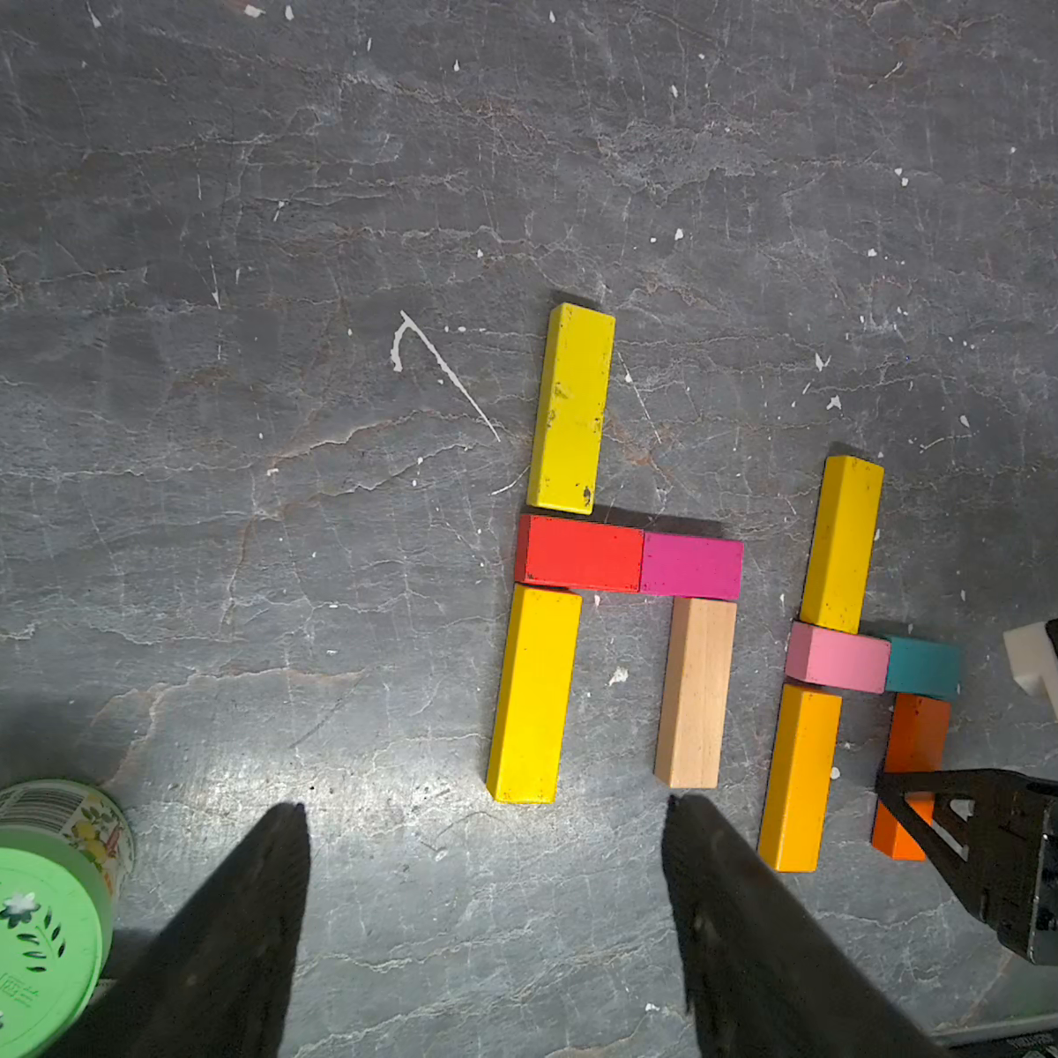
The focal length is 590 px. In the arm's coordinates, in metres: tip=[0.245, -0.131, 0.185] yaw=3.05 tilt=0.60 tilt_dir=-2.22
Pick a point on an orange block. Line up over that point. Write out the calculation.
Orange block: pixel (922, 714)
Where the gripper would land: (355, 647)
Gap right in the picture ≈ 0.327 m
Gap up in the picture ≈ -0.057 m
Picture right, in the arm's axes = (cos(yaw), sin(yaw)) = (cos(3.05), sin(3.05)) = (-0.996, 0.091)
Picture up, in the arm's axes = (-sin(yaw), cos(yaw)) = (-0.091, -0.996)
Move = gap right × picture right + gap up × picture up = 0.327 × (-0.996, 0.091) + (-0.057) × (-0.091, -0.996) = (-0.321, 0.087) m
Goal = tip + move = (0.245, -0.131) + (-0.321, 0.087) = (-0.076, -0.044) m
Length of the move = √((-0.321)² + 0.087²) = 0.333 m
Lined up already (within 0.02 m)? 0.333 ≥ 0.02, so no
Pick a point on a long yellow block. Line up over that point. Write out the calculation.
Long yellow block: pixel (522, 780)
Where the gripper would land: (355, 647)
Gap right in the picture ≈ 0.072 m
Gap up in the picture ≈ -0.059 m
Picture right, in the arm's axes = (cos(yaw), sin(yaw)) = (cos(3.05), sin(3.05)) = (-0.996, 0.091)
Picture up, in the arm's axes = (-sin(yaw), cos(yaw)) = (-0.091, -0.996)
Move = gap right × picture right + gap up × picture up = 0.072 × (-0.996, 0.091) + (-0.059) × (-0.091, -0.996) = (-0.066, 0.065) m
Goal = tip + move = (0.245, -0.131) + (-0.066, 0.065) = (0.179, -0.066) m
Length of the move = √((-0.066)² + 0.065²) = 0.093 m
Lined up already (within 0.02 m)? 0.093 ≥ 0.02, so no
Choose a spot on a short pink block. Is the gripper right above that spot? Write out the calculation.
Short pink block: pixel (834, 659)
Where the gripper would land: (355, 647)
Gap right in the picture ≈ 0.256 m
Gap up in the picture ≈ -0.022 m
Picture right, in the arm's axes = (cos(yaw), sin(yaw)) = (cos(3.05), sin(3.05)) = (-0.996, 0.091)
Picture up, in the arm's axes = (-sin(yaw), cos(yaw)) = (-0.091, -0.996)
Move = gap right × picture right + gap up × picture up = 0.256 × (-0.996, 0.091) + (-0.022) × (-0.091, -0.996) = (-0.253, 0.045) m
Goal = tip + move = (0.245, -0.131) + (-0.253, 0.045) = (-0.008, -0.086) m
Length of the move = √((-0.253)² + 0.045²) = 0.257 m
Lined up (within 0.02 m)? 0.257 ≥ 0.02, so no
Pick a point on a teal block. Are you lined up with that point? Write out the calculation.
Teal block: pixel (922, 663)
Where the gripper would land: (355, 647)
Gap right in the picture ≈ 0.325 m
Gap up in the picture ≈ -0.029 m
Picture right, in the arm's axes = (cos(yaw), sin(yaw)) = (cos(3.05), sin(3.05)) = (-0.996, 0.091)
Picture up, in the arm's axes = (-sin(yaw), cos(yaw)) = (-0.091, -0.996)
Move = gap right × picture right + gap up × picture up = 0.325 × (-0.996, 0.091) + (-0.029) × (-0.091, -0.996) = (-0.321, 0.058) m
Goal = tip + move = (0.245, -0.131) + (-0.321, 0.058) = (-0.076, -0.073) m
Length of the move = √((-0.321)² + 0.058²) = 0.326 m
Lined up (within 0.02 m)? 0.326 ≥ 0.02, so no
